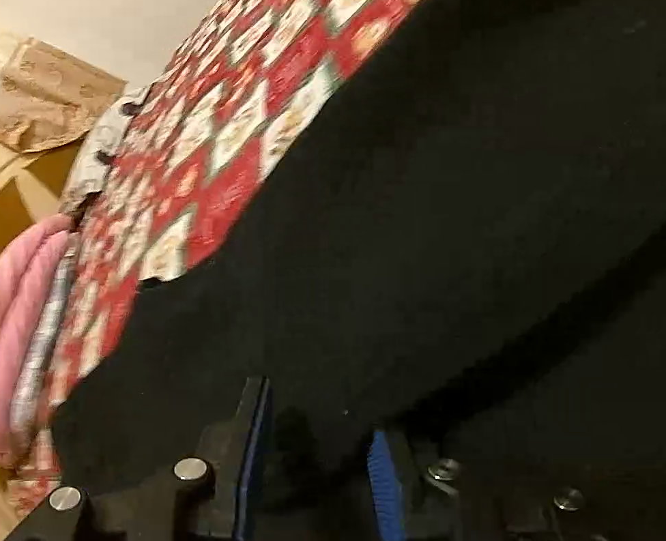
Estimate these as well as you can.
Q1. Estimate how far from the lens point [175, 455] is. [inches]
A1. 7.0 in

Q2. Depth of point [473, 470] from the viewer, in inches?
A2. 2.9 in

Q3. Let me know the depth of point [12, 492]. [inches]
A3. 27.1 in

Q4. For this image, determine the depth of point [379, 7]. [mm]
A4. 223 mm

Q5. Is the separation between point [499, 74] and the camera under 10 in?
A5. yes

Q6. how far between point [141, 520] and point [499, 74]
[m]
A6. 0.139 m

